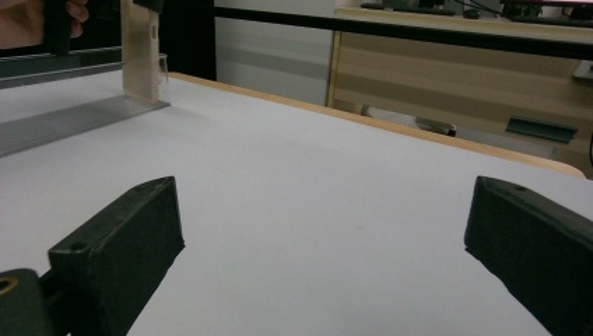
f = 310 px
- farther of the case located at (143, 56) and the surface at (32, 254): the case located at (143, 56)
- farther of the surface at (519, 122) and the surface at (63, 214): the surface at (519, 122)
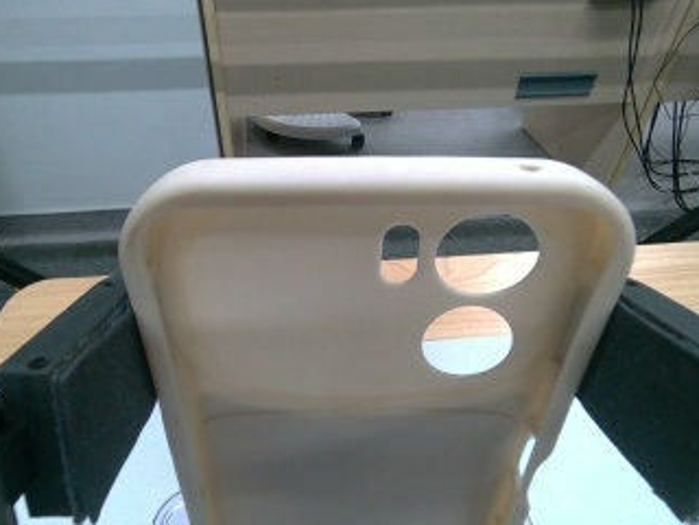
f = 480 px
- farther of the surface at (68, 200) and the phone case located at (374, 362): the surface at (68, 200)
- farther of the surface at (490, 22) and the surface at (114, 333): the surface at (490, 22)
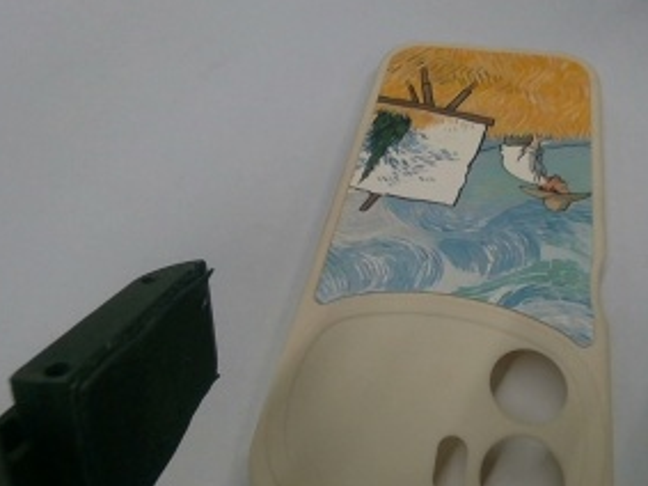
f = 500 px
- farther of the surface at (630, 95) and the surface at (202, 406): the surface at (630, 95)
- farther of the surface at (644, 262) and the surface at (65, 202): the surface at (65, 202)
